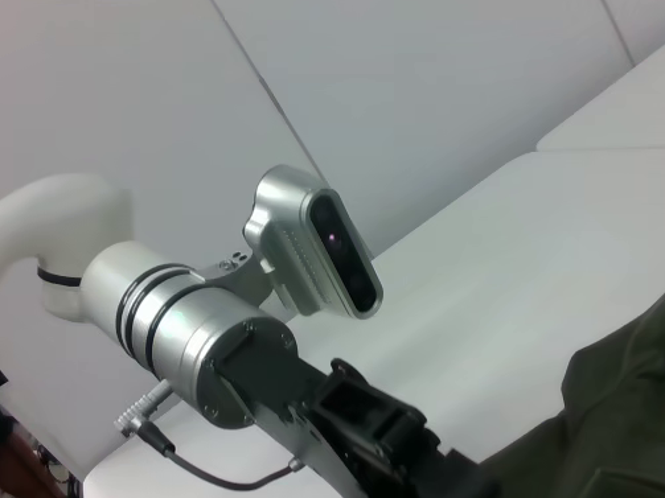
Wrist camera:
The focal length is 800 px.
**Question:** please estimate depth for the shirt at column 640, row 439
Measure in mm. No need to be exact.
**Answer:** 378 millimeters

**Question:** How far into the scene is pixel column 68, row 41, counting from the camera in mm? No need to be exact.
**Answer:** 841 millimeters

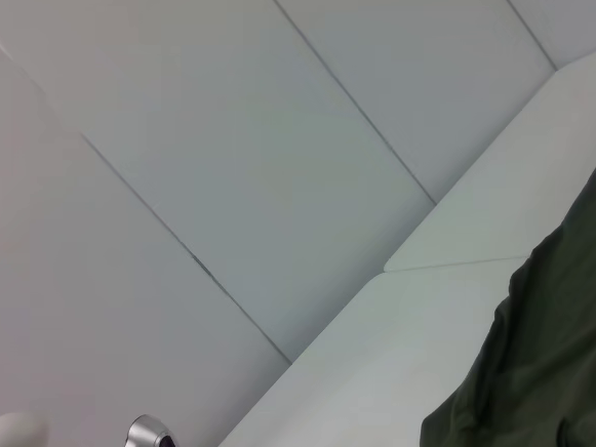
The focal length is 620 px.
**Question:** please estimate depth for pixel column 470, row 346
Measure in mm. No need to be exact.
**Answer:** 678 millimeters

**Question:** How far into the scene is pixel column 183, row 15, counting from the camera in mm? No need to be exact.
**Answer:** 1028 millimeters

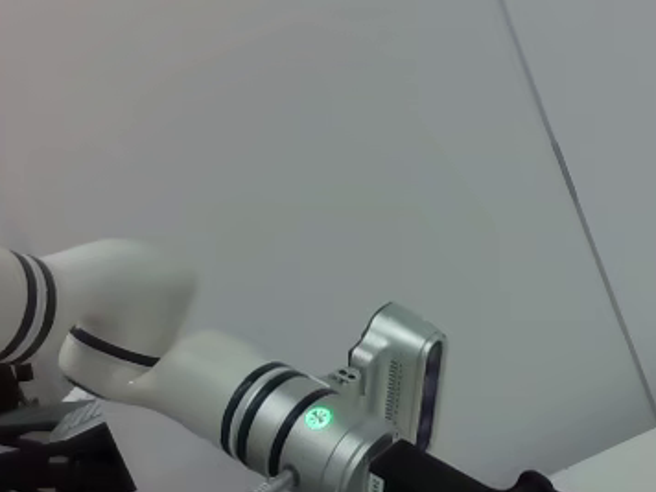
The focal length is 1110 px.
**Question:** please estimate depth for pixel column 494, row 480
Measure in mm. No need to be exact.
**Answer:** 917 millimeters

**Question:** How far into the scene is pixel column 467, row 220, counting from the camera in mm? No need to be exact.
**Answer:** 908 millimeters

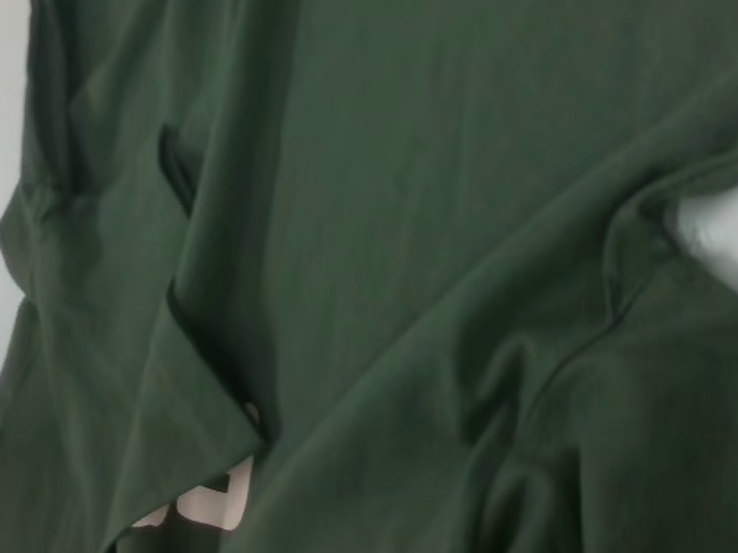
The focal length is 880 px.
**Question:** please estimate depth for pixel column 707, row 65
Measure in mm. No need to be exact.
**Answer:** 237 millimeters

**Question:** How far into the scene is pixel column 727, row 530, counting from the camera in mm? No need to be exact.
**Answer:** 205 millimeters

